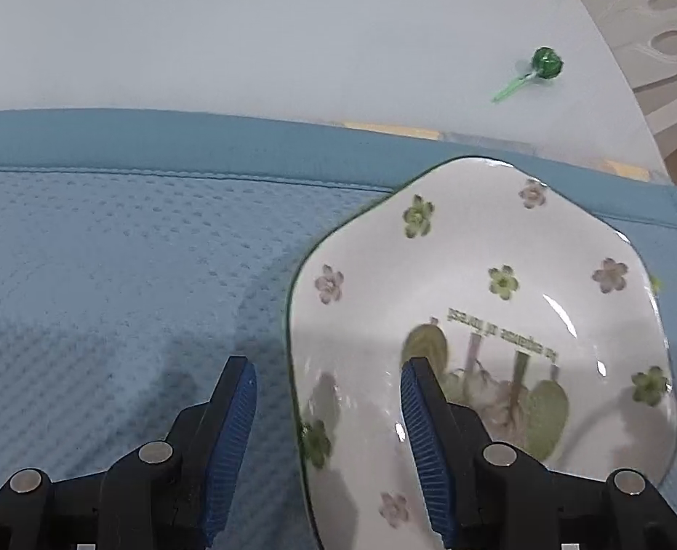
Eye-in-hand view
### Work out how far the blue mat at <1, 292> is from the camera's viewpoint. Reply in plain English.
From the lens, the blue mat at <1, 292> is about 150mm away.

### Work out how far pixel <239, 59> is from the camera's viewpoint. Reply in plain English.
From the lens, pixel <239, 59> is about 228mm away.

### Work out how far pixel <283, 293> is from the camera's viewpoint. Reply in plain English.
From the lens, pixel <283, 293> is about 180mm away.

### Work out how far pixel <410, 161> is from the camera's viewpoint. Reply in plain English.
From the lens, pixel <410, 161> is about 214mm away.

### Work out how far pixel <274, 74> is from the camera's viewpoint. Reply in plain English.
From the lens, pixel <274, 74> is about 229mm away.

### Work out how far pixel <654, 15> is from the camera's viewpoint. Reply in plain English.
From the lens, pixel <654, 15> is about 368mm away.

